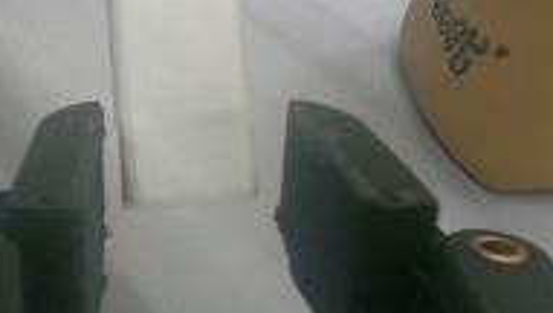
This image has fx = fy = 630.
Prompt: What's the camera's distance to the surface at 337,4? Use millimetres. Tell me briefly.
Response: Depth: 236 millimetres.

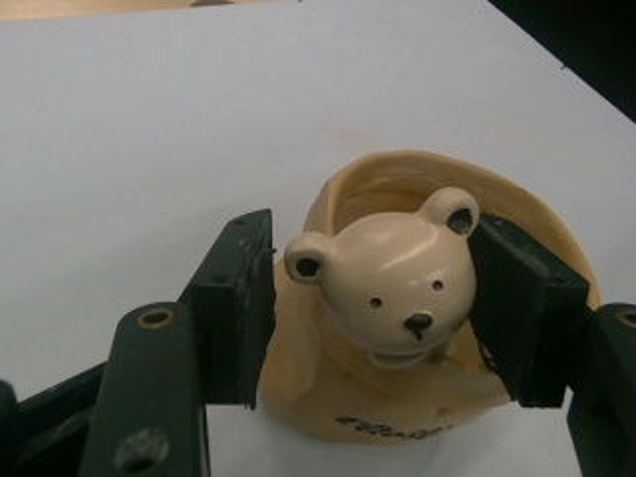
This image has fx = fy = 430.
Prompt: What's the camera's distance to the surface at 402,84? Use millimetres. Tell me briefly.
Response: Depth: 287 millimetres.

